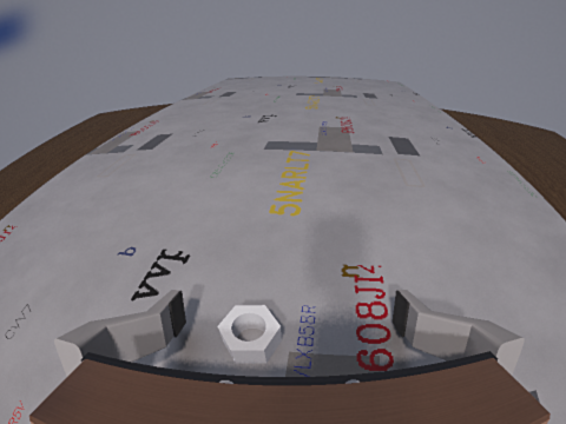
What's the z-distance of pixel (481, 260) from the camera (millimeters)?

170

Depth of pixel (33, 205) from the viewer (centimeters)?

26.2

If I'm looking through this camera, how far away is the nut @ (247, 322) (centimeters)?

13.8

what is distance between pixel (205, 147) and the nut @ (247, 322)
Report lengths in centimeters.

27.8

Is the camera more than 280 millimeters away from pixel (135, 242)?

No.

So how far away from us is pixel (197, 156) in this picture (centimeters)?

34.1

